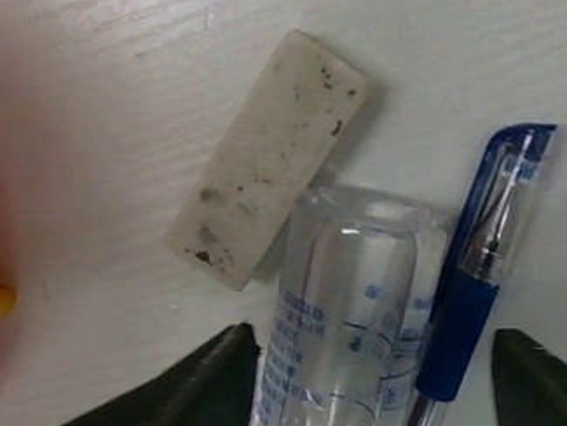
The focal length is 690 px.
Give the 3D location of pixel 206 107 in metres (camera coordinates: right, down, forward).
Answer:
(-0.016, -0.023, 0.153)

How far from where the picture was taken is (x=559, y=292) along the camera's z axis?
14.8cm

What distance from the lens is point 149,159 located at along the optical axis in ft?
0.520

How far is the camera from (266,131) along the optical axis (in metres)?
0.145

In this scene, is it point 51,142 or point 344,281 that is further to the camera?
point 51,142

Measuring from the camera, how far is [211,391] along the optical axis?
0.375 feet

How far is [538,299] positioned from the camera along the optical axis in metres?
0.149

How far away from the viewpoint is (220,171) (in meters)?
0.148

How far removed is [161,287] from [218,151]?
0.038 meters

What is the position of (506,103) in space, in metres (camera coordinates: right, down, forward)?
(0.047, -0.023, 0.141)

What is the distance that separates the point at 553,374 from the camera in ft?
0.346

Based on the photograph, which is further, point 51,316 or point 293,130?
point 51,316

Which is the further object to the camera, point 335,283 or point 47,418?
point 47,418

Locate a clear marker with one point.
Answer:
[459, 332]

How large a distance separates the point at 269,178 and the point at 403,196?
1.15 inches

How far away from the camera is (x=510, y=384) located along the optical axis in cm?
12.3

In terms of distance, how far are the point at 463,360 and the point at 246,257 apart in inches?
2.09
